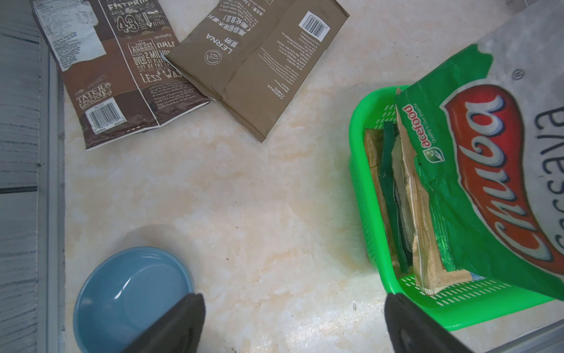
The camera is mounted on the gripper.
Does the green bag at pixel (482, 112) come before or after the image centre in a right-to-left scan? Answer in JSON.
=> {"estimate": "before"}
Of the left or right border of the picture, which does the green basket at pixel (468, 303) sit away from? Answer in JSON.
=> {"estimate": "left"}
